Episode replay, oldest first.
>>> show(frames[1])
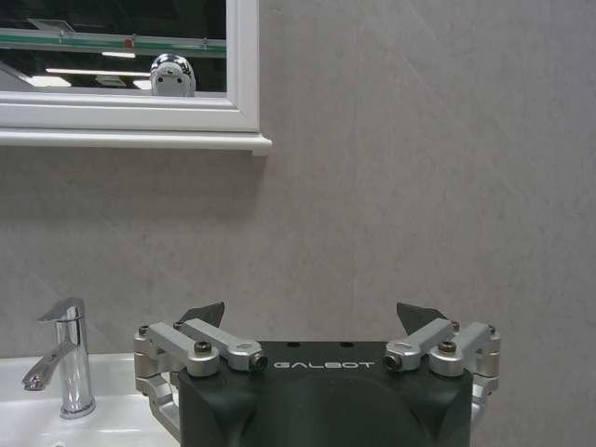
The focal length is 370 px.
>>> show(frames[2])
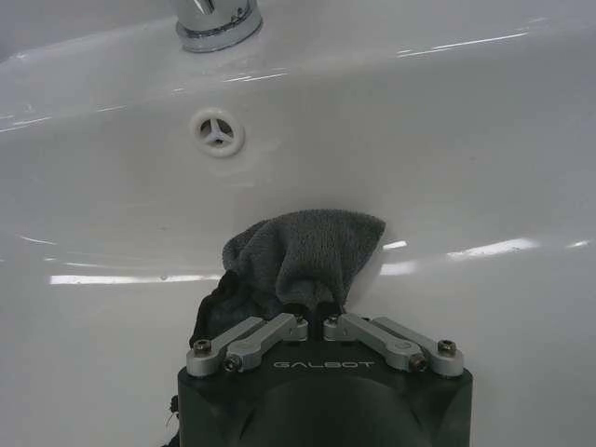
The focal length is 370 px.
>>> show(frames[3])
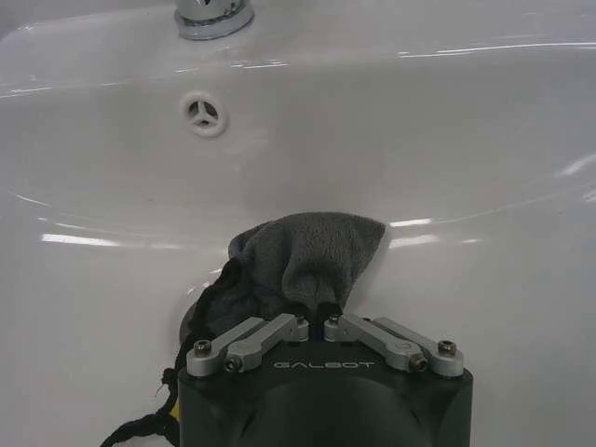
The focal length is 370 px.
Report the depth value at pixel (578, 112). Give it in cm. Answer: About 18.5 cm.
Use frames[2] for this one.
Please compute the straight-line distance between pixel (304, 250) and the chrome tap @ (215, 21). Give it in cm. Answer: About 13.6 cm.
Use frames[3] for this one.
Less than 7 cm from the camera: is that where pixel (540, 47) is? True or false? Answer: False.
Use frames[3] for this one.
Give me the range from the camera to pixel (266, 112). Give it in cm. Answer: About 21.4 cm.
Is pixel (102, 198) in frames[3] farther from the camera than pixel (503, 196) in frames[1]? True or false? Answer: False.
